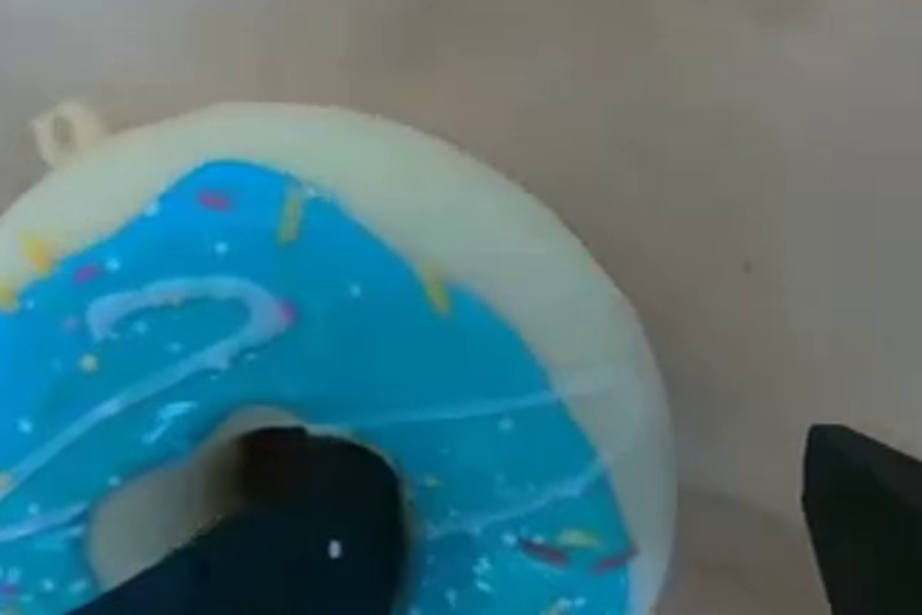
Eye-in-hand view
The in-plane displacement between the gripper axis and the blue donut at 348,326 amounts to 0.9 in to the left and 1.1 in up.
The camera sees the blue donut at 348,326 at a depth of 2.9 in.
